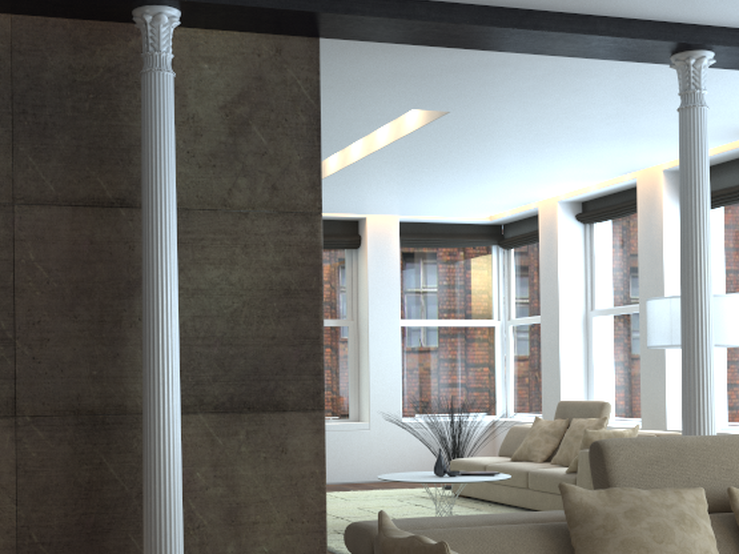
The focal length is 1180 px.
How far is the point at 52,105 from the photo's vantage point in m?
5.63

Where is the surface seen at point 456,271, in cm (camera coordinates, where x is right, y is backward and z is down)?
(102, -1421, -6)

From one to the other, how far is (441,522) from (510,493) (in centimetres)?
675

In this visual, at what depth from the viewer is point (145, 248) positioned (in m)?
5.46

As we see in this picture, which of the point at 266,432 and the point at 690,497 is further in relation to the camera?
the point at 266,432

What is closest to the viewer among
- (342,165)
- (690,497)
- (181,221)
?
(690,497)

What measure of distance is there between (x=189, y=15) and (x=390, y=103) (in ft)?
8.34

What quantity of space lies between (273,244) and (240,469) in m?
1.14

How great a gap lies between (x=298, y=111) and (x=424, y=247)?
797cm

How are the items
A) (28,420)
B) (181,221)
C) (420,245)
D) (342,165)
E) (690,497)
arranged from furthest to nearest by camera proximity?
(420,245) → (342,165) → (181,221) → (28,420) → (690,497)

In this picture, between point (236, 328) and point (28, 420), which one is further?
point (236, 328)

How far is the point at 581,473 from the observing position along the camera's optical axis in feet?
30.2

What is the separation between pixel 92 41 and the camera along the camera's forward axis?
5.72m

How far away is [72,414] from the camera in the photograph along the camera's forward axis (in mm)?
5522

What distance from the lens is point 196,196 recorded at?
5838mm

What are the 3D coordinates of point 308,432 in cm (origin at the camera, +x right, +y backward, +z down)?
(-31, -594, 79)

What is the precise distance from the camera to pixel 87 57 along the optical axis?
5.71 metres

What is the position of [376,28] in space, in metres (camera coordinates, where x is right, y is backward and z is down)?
(0.03, -5.98, -1.23)

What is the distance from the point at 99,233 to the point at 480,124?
3845mm

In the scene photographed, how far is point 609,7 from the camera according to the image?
6.11 m

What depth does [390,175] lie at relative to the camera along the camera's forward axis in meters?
10.8

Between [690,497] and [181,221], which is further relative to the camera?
[181,221]

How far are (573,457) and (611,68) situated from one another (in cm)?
392
